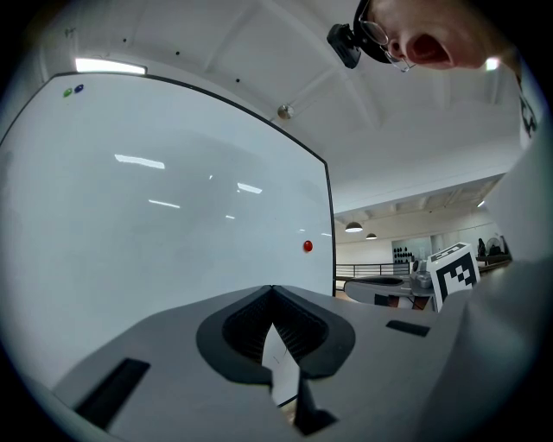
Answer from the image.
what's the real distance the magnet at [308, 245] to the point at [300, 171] Straight-line distance, the magnet at [308, 245] to the point at [300, 171]: 0.23 m.
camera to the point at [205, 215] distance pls Measured from the camera, the point at [205, 215] is 0.20 m away.
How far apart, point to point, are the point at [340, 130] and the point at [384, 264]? The real-world distance between the point at [340, 130] and the point at [384, 264] is approximately 5.43 m.
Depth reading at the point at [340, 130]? Seen from the camera, the point at [340, 130] lies at a depth of 2.02 m.
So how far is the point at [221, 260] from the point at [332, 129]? The Euclidean distance from the point at [221, 260] to the point at [332, 129] measures 2.78 m.
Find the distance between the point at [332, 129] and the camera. The point at [332, 129] lies at roughly 2.03 m from the camera.
